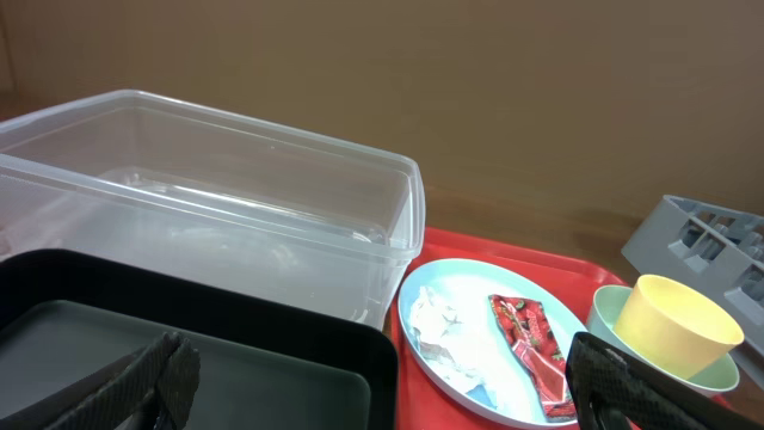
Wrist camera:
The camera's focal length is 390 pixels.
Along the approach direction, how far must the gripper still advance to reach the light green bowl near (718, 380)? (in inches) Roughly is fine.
approximately 6 in
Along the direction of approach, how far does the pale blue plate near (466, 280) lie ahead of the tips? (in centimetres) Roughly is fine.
approximately 27 cm
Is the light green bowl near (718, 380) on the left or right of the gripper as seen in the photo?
right
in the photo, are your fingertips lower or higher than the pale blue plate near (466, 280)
lower
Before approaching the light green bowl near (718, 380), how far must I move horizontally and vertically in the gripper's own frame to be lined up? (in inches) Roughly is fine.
11 in right, 8 in down
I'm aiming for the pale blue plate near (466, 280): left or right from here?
right
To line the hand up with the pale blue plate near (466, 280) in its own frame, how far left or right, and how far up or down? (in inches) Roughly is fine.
4 in right, 7 in down
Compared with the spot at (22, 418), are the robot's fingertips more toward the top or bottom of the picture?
top
